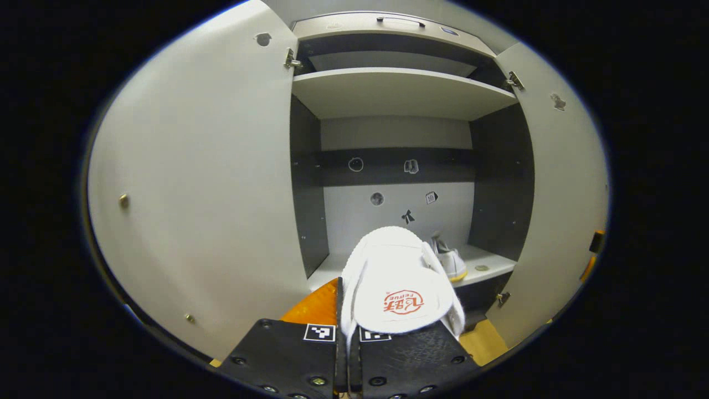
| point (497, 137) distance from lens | 32 centimeters. |
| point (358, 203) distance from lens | 52 centimeters. |
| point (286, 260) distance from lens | 22 centimeters. |
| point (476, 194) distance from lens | 46 centimeters. |
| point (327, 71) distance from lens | 21 centimeters. |
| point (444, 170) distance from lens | 49 centimeters. |
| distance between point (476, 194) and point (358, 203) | 38 centimeters. |
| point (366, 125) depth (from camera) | 47 centimeters. |
